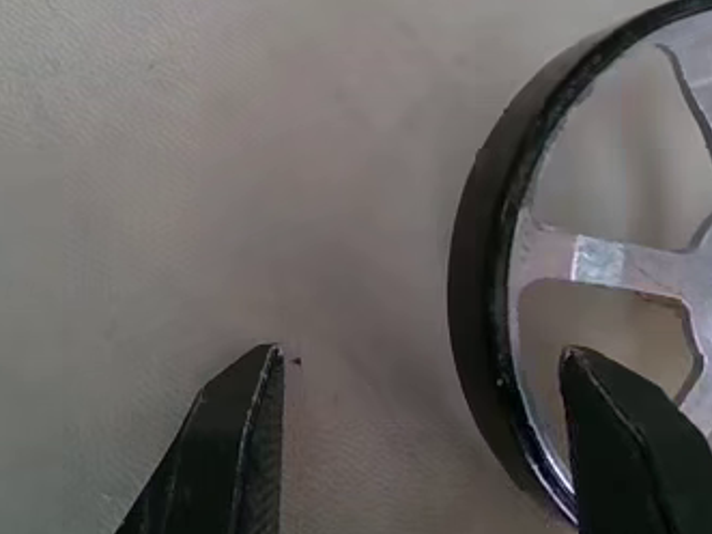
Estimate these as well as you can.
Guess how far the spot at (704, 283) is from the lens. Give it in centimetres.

Its depth is about 10.5 cm.

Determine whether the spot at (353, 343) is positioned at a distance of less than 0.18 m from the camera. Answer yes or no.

yes

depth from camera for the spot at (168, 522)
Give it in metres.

Maybe 0.072 m.

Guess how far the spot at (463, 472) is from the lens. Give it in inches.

Roughly 4.4 in.

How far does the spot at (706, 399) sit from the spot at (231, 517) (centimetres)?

Somewhere around 6.4 cm.

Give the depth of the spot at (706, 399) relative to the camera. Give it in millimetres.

Close to 107 mm.

